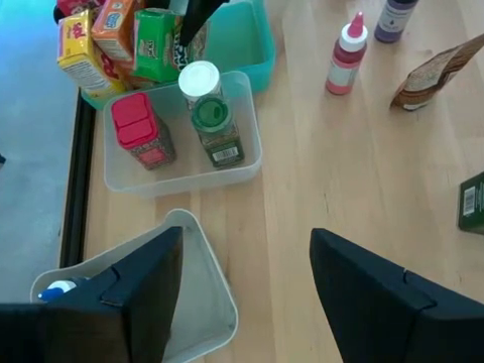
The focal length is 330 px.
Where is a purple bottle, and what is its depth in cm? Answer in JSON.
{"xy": [395, 20], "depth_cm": 40.5}
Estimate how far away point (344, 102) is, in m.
0.428
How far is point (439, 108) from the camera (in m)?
0.404
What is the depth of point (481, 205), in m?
0.325
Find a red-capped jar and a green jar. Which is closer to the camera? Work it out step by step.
Red-capped jar: at (144, 139), depth ≈ 37.0 cm
Green jar: at (211, 116), depth ≈ 33.5 cm
Compare the depths: 33.5 < 37.0
Closer to the camera: green jar
